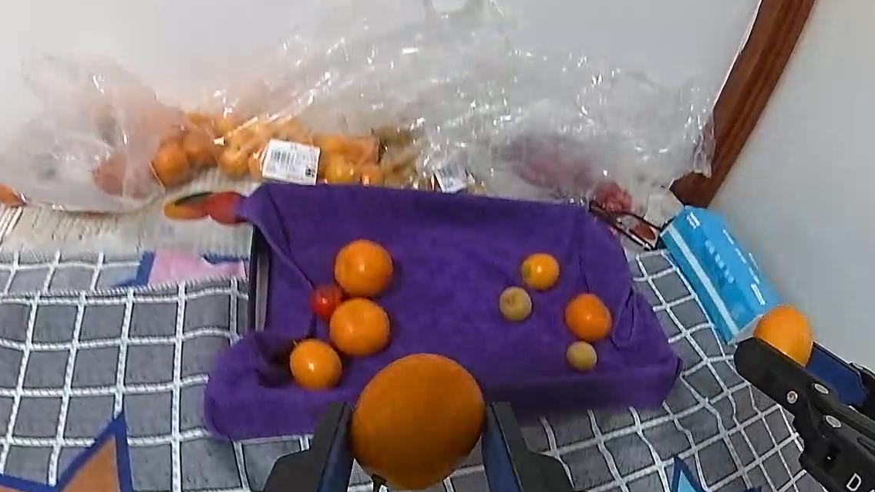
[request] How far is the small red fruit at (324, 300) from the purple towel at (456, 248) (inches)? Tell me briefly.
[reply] They're about 5.9 inches apart.
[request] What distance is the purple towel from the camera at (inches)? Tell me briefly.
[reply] Roughly 16.9 inches.
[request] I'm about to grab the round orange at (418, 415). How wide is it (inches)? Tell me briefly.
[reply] 1.3 inches or so.
